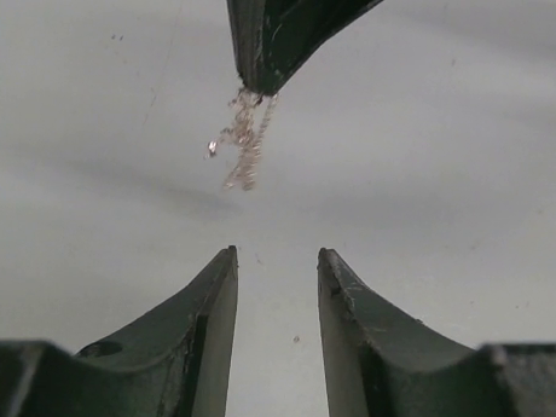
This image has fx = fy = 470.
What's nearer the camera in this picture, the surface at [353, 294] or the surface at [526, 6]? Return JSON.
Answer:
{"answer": "surface at [353, 294]"}
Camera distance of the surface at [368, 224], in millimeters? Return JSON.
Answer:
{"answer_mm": 339}
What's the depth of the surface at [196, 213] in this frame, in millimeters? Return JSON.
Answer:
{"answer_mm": 330}
